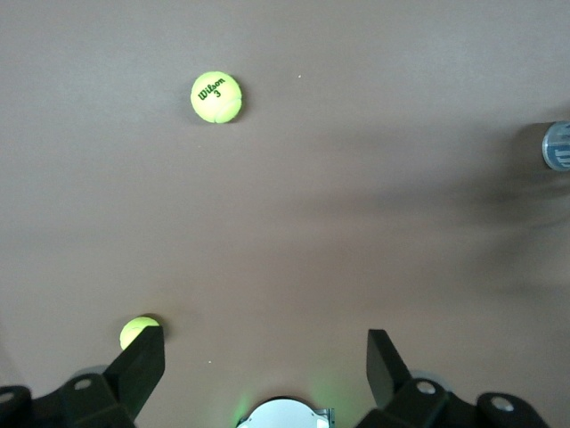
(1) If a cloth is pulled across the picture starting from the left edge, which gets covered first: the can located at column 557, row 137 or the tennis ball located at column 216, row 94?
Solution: The tennis ball.
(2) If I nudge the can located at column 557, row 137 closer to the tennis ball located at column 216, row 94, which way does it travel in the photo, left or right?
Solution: Left.
